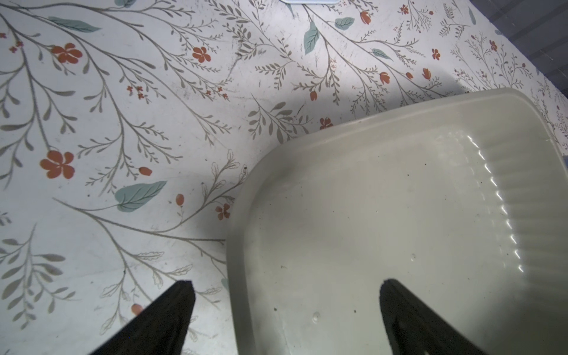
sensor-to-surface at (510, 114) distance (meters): 0.212
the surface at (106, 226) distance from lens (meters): 0.134
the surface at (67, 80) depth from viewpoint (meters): 0.139
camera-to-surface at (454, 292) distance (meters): 0.211
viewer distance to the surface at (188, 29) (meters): 0.171
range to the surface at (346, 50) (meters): 0.224
